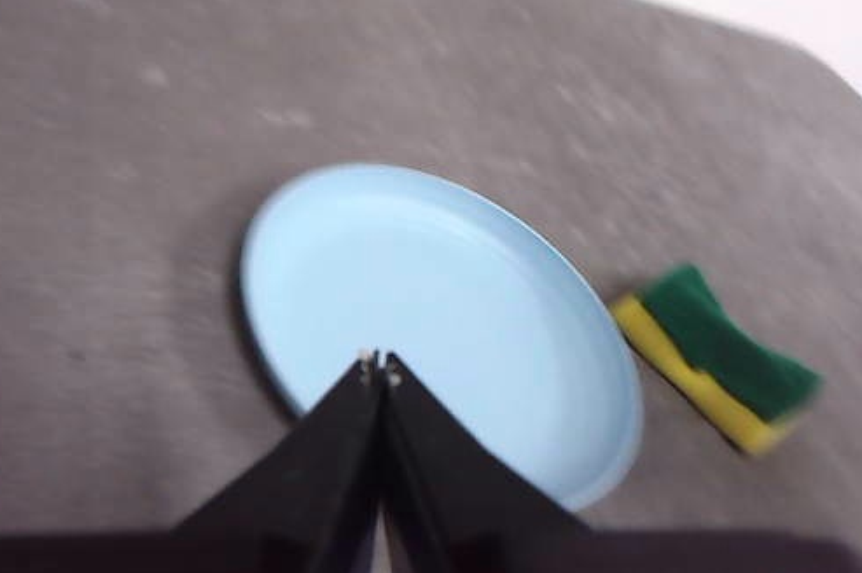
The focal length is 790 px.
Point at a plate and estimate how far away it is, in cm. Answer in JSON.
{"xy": [362, 257], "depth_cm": 40.5}
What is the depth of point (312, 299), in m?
0.37
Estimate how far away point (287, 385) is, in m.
0.32
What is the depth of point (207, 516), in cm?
8.2
